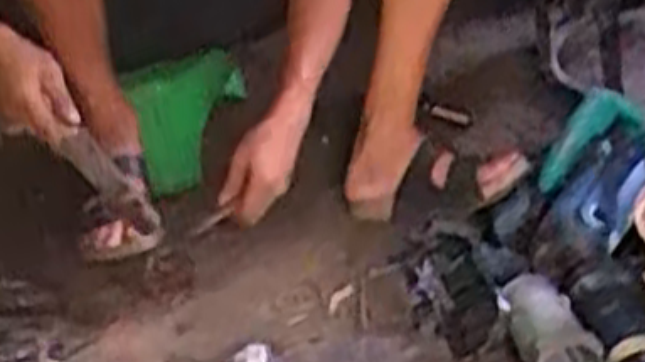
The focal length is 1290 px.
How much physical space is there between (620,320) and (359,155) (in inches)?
18.18

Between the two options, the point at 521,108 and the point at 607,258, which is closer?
the point at 607,258

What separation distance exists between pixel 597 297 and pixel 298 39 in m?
0.443

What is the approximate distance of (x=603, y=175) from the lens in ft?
3.857

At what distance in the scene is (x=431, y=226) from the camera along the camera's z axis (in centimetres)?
129.3

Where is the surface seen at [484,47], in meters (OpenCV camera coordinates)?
(0.169, -0.140, 1.342)

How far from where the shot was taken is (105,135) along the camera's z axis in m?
1.214

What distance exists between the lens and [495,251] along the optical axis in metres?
1.224

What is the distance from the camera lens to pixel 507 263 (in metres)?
1.203

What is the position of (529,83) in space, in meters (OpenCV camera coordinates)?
(0.227, -0.107, 1.401)

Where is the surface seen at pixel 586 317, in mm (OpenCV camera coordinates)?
(229, 118, 1101)

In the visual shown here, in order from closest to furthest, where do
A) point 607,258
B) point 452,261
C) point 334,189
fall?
1. point 607,258
2. point 452,261
3. point 334,189

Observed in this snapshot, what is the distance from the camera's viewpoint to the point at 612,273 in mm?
1133

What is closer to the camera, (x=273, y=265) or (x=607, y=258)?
(x=607, y=258)

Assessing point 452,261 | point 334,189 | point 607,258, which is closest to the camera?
point 607,258

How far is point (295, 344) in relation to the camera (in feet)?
4.268

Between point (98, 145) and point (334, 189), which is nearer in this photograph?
point (98, 145)

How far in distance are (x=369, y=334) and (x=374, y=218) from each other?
0.155 meters

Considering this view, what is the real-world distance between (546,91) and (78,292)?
1.821 feet

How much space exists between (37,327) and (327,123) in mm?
402

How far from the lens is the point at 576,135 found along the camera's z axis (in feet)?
3.969

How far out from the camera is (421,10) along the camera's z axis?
4.463 feet

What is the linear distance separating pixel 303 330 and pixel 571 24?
435 mm
